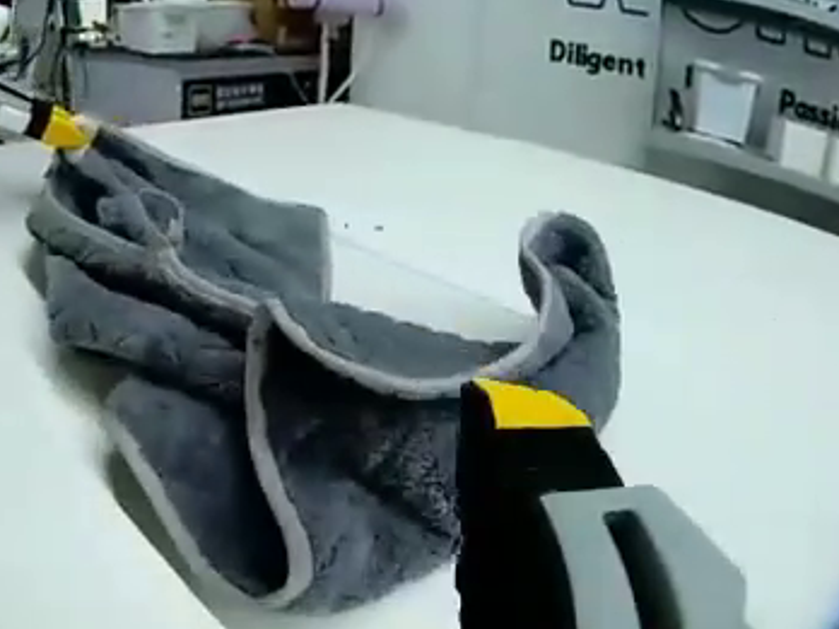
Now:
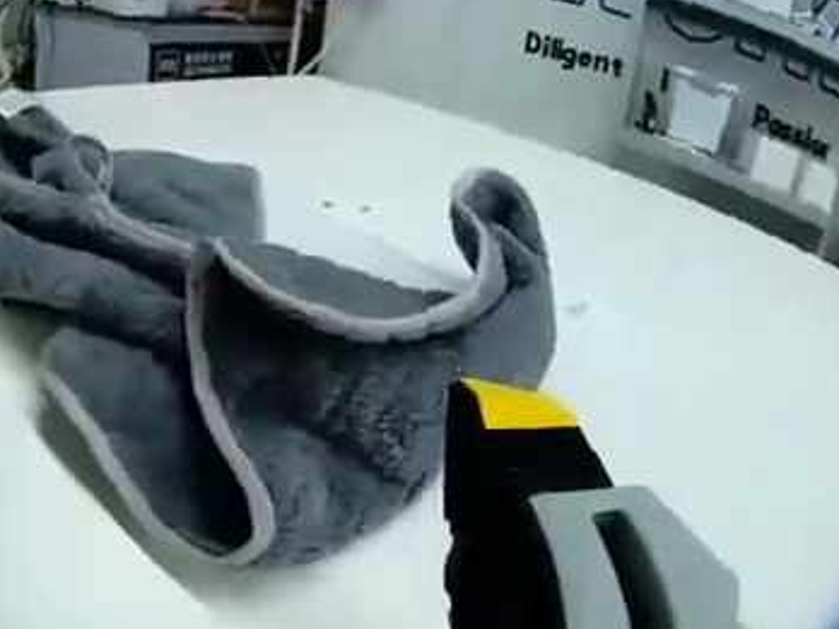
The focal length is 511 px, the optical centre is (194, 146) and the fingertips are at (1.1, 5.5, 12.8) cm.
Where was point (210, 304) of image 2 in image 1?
[269, 363]
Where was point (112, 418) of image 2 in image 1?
[170, 466]
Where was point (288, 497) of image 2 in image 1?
[328, 546]
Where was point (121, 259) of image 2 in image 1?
[187, 313]
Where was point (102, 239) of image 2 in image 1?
[170, 294]
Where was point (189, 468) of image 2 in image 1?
[240, 516]
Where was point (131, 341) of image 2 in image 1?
[193, 392]
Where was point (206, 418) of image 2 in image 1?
[257, 469]
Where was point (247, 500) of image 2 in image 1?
[287, 547]
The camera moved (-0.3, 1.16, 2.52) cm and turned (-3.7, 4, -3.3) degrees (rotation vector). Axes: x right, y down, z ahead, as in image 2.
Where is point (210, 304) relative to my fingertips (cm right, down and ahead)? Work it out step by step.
Match in image 1: (269, 363)
Lens distortion: too large to triangulate
Estimated depth ≈ 18.7 cm
Right of the camera ≈ 0.6 cm
Down from the camera ≈ 6.0 cm
Offset = (right, down, depth) − fingertips = (0.6, 6.0, 18.7) − (1.1, 5.5, 12.8) = (-0.5, 0.5, 5.9) cm
Would the fingertips close on that exact spot? no
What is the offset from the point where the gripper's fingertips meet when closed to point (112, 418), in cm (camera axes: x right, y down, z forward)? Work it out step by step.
Match in image 1: (170, 466)
Lens distortion: too large to triangulate
Estimated depth ≈ 16.7 cm
Right of the camera ≈ -3.0 cm
Down from the camera ≈ 10.0 cm
Offset = (right, down, depth) − fingertips = (-3.0, 10.0, 16.7) − (1.1, 5.5, 12.8) = (-4.1, 4.5, 3.9) cm
Would the fingertips close on that exact spot? no
